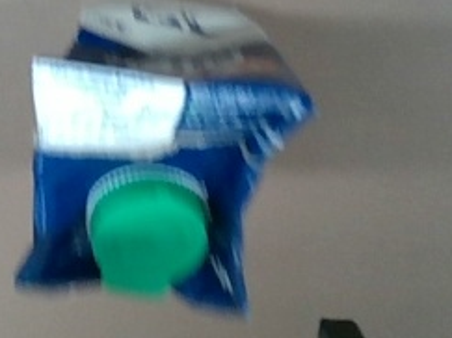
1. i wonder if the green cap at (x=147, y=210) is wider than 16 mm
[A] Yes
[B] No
[A]
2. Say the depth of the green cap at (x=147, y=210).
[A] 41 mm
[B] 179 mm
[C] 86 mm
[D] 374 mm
[B]
